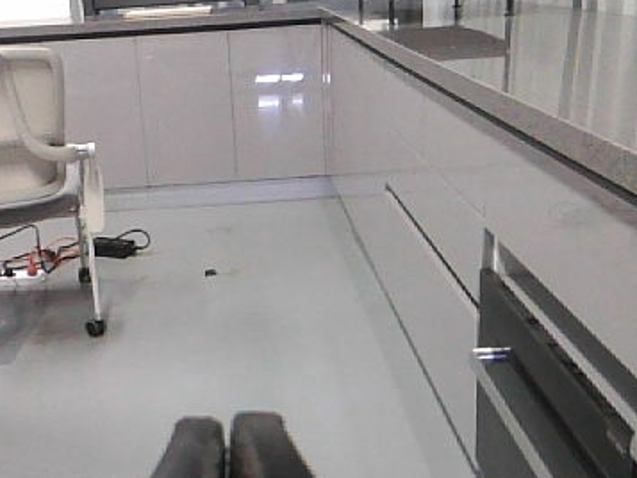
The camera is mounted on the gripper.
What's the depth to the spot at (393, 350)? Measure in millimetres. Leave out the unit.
2434
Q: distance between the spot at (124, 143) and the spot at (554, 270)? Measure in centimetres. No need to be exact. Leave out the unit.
292
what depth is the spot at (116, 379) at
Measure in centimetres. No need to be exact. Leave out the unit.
229
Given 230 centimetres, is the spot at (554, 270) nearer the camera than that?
yes
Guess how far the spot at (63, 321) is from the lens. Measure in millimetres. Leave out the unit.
2675
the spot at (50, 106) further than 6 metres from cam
no
